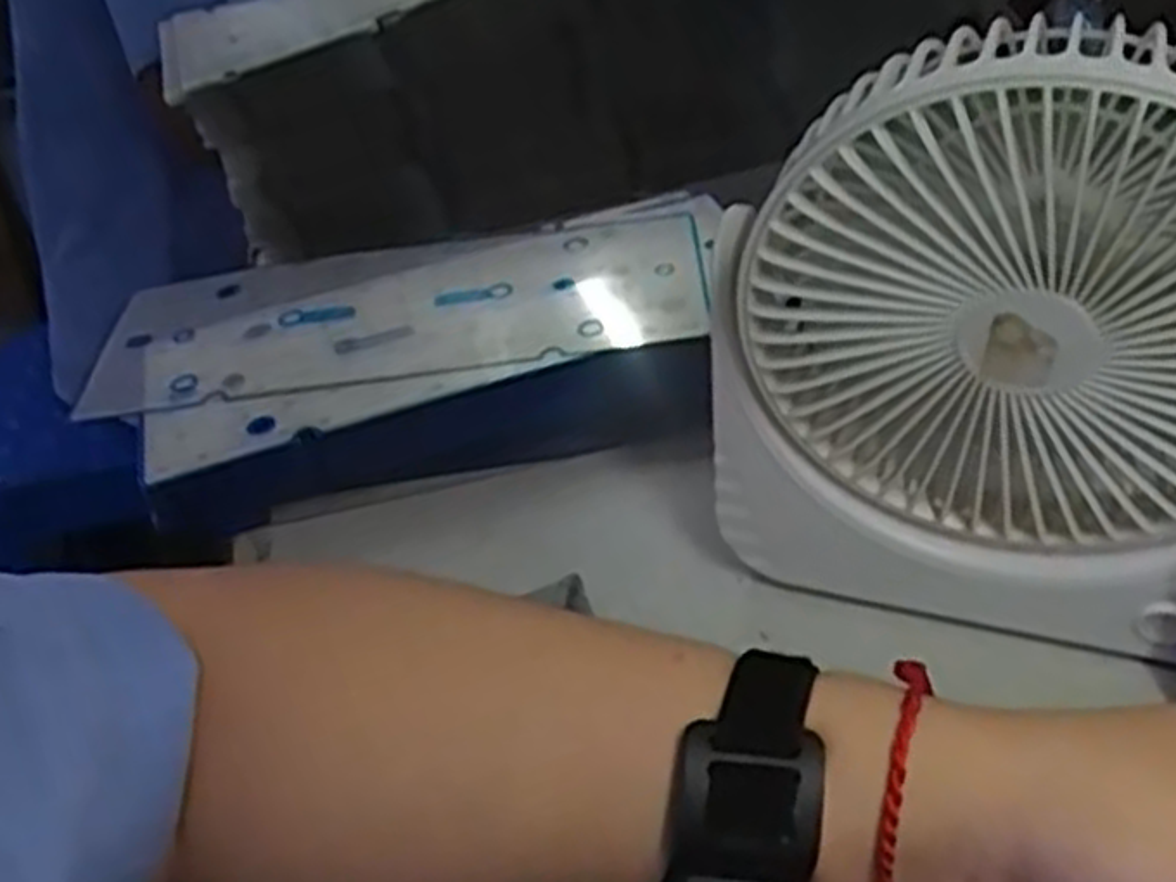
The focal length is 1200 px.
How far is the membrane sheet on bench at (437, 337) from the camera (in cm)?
53.6
